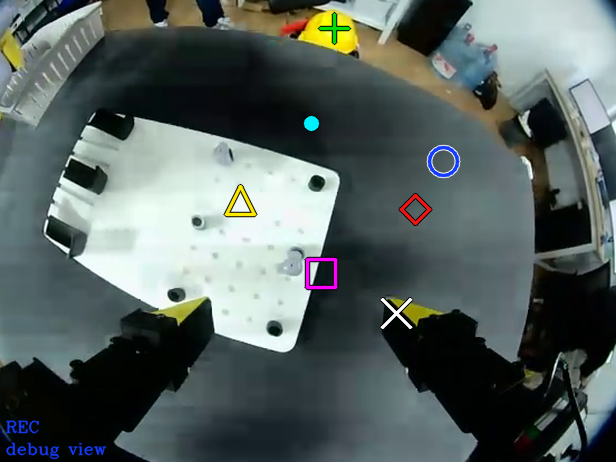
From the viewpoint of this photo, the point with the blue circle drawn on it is 24cm away.
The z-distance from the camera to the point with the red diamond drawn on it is 22cm.
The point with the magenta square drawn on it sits 20cm from the camera.
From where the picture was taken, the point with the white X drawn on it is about 9cm away.
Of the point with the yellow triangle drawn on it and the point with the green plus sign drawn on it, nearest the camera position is the point with the yellow triangle drawn on it.
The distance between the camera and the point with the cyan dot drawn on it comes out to 22cm.
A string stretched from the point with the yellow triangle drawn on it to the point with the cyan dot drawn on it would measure 11cm.
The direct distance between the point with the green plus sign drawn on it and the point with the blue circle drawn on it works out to 76cm.
